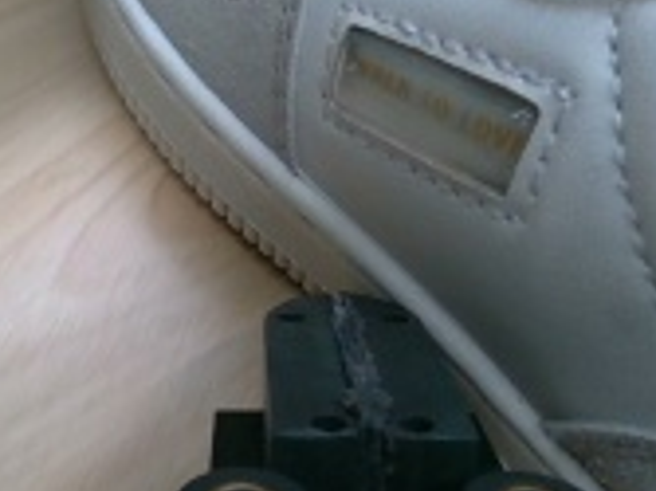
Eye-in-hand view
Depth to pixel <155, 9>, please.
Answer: About 11.6 centimetres
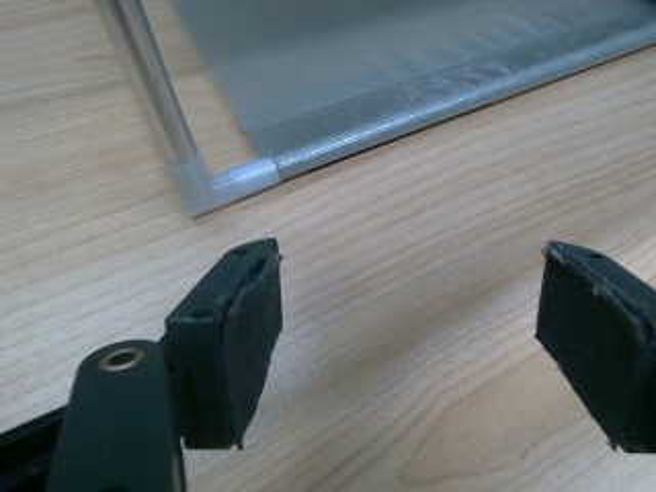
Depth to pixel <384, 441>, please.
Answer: About 12.6 centimetres
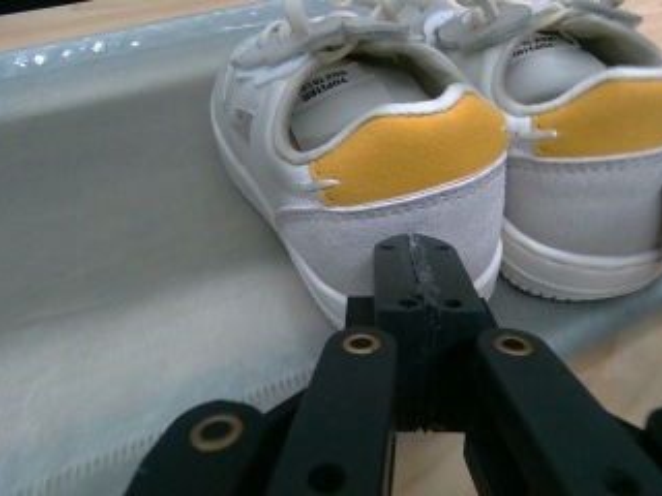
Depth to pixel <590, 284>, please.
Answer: About 12.9 centimetres
